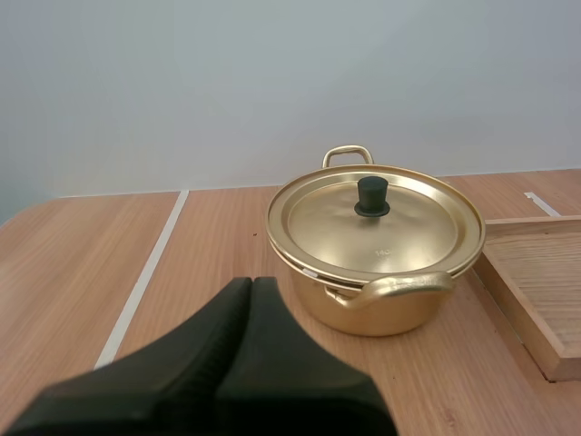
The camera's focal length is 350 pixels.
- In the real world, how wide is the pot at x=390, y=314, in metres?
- It's about 0.167 metres across.
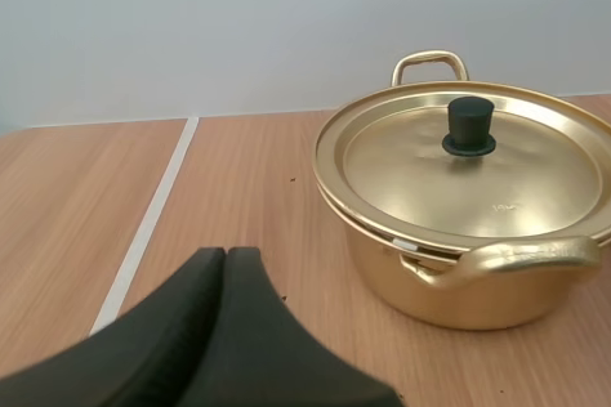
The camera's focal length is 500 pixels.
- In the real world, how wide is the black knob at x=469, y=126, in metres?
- It's about 0.021 metres across.
